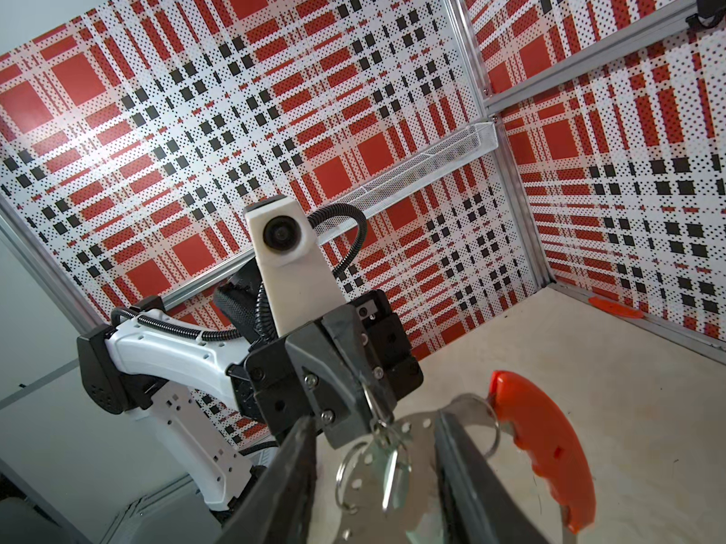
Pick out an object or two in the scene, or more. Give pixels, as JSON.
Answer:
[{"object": "keys", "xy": [394, 470]}, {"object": "red segment", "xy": [542, 448]}]

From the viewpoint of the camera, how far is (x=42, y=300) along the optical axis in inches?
28.84

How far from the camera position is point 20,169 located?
25.44 inches

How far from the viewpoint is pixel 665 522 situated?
13.04 inches

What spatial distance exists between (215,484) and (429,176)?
65.3cm

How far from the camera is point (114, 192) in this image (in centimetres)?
67.6

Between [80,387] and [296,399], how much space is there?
2.980 ft

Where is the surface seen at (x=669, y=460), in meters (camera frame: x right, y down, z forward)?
(0.385, 0.222, 0.373)

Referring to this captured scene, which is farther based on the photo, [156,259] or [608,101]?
[156,259]

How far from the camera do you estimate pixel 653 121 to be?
16.55 inches

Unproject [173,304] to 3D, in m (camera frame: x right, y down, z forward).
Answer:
(-0.438, 0.071, 0.729)

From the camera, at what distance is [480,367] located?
2.171ft

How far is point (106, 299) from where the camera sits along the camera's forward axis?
0.727 metres

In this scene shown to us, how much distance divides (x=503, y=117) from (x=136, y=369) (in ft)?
2.704

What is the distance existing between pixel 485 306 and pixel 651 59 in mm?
587

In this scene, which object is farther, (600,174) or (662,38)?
(600,174)

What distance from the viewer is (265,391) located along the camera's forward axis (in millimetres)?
188

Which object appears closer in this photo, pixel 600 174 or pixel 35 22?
pixel 600 174
